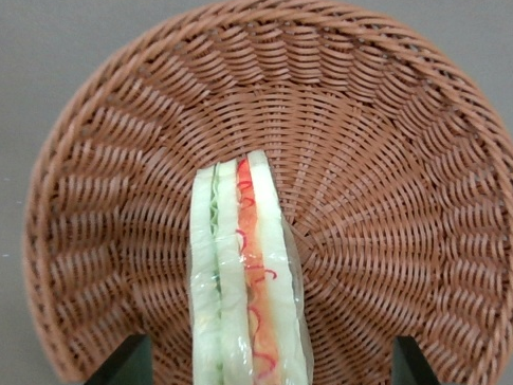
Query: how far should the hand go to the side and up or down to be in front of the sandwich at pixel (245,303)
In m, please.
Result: 0.014 m to the left, 0.009 m up.
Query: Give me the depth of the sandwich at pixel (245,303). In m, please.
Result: 0.182 m.
